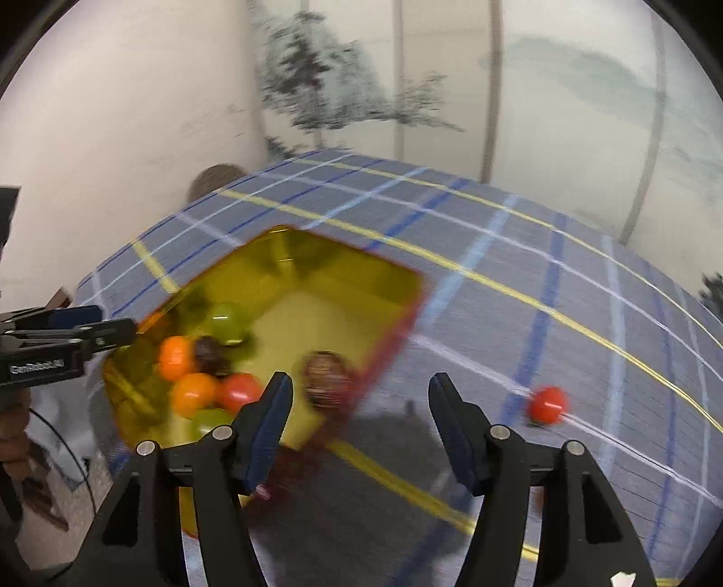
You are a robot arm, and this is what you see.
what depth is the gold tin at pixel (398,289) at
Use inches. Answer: The camera is 9.3 in from the gold tin at pixel (398,289).
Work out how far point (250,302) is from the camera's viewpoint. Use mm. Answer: About 262 mm from the camera.
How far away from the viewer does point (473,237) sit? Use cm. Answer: The camera is 33.6 cm from point (473,237).
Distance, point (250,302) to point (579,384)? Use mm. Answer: It's about 320 mm.
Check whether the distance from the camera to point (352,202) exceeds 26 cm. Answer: Yep
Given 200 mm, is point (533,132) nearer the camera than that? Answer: Nope
